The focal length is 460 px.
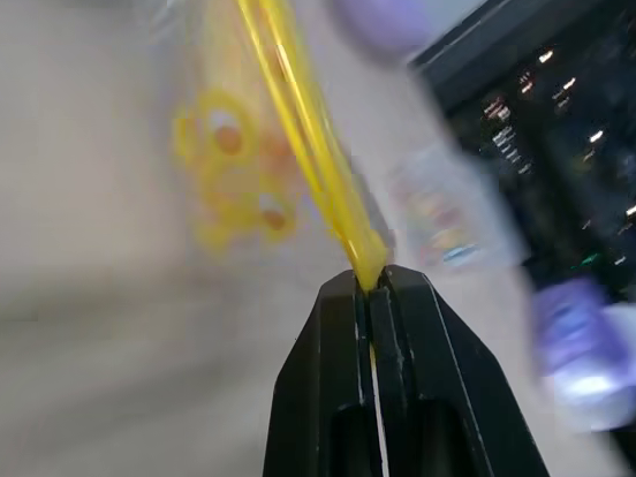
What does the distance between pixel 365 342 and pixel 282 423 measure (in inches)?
0.75

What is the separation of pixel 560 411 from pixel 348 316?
407 millimetres

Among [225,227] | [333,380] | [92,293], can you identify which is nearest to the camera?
[333,380]

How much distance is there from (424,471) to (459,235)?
0.32 m

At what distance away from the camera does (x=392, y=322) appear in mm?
76

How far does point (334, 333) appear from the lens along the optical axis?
2.88 inches

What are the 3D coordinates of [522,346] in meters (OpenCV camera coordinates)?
(0.184, 0.097, 0.400)

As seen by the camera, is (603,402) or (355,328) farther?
(603,402)

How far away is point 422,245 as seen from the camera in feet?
1.13

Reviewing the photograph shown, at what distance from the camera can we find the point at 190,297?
6.99 inches

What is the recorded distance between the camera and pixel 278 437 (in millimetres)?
62

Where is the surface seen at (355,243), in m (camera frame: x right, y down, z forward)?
(0.007, 0.001, 0.088)

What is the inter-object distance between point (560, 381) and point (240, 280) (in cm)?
32.5

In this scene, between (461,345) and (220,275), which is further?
(220,275)

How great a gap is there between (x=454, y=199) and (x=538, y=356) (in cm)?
16.9

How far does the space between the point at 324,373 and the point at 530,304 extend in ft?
1.43

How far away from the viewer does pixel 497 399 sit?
62mm

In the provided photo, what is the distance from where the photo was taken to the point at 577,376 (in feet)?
1.22

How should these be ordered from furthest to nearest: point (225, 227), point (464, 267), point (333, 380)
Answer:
point (464, 267) > point (225, 227) > point (333, 380)

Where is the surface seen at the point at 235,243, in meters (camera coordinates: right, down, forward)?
(-0.036, 0.002, 0.204)

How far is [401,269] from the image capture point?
87 mm

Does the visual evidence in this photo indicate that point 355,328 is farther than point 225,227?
No

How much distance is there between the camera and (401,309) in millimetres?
76
